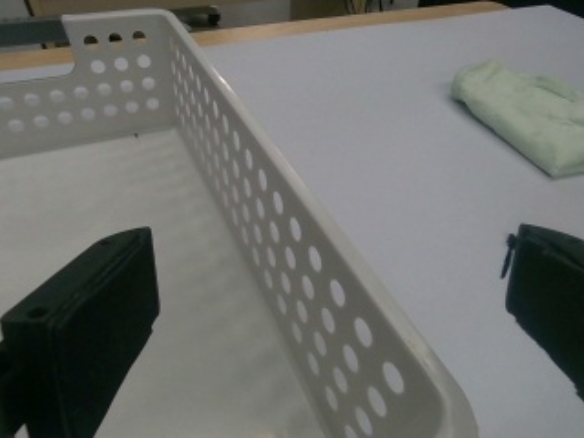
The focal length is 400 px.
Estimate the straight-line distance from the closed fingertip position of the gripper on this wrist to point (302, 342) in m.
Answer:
0.065

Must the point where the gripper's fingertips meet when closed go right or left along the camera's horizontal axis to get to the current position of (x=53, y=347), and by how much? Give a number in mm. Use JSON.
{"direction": "left", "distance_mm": 45}

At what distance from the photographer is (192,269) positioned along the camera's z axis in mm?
210

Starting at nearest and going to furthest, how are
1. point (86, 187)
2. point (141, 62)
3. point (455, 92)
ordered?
point (86, 187), point (141, 62), point (455, 92)

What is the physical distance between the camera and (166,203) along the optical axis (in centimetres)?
24.4

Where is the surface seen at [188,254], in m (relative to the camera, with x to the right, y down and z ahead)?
(-0.056, 0.019, 0.216)

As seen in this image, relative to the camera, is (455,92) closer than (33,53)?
Yes

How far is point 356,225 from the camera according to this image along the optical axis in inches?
9.64

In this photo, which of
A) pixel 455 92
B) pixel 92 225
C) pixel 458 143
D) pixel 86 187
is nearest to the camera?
pixel 92 225

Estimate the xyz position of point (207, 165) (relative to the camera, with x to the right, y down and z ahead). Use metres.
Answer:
(-0.052, -0.033, 0.245)

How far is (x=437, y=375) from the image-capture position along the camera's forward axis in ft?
0.308

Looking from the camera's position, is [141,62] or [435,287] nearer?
[435,287]

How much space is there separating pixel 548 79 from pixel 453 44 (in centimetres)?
12.9

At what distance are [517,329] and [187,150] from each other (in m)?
0.232

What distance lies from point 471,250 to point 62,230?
237 mm

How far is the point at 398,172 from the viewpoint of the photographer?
0.285 metres

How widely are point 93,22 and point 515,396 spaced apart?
1.009 ft

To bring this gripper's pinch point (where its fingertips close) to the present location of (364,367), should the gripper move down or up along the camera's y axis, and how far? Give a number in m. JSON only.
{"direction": "down", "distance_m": 0.038}

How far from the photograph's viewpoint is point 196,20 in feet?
6.438

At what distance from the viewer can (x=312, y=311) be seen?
145 millimetres

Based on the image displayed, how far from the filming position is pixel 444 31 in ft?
1.618

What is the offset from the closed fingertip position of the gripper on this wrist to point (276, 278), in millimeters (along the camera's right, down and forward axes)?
(-16, 19, 61)

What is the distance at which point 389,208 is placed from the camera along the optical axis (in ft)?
0.845

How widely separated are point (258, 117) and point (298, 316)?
208mm

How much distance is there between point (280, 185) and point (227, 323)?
79 mm

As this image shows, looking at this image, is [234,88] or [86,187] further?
[234,88]

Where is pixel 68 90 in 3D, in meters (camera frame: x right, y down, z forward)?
(-0.147, -0.085, 0.259)
